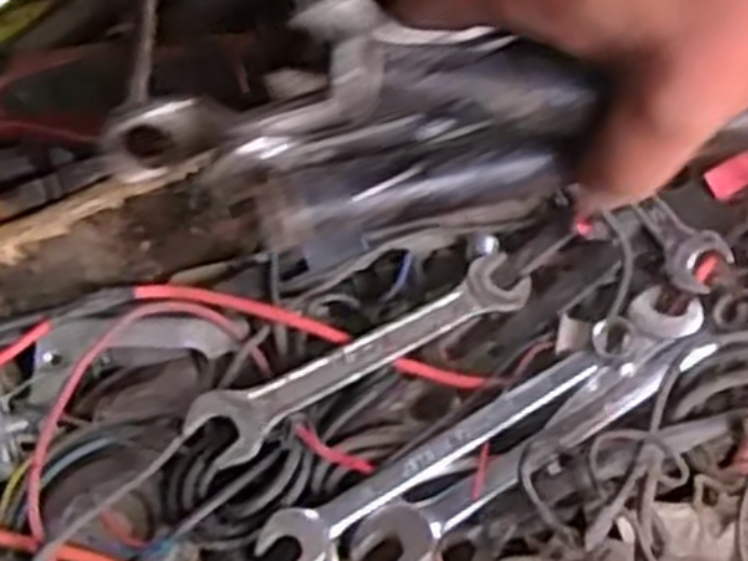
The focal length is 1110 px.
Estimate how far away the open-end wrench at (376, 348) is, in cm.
43.9
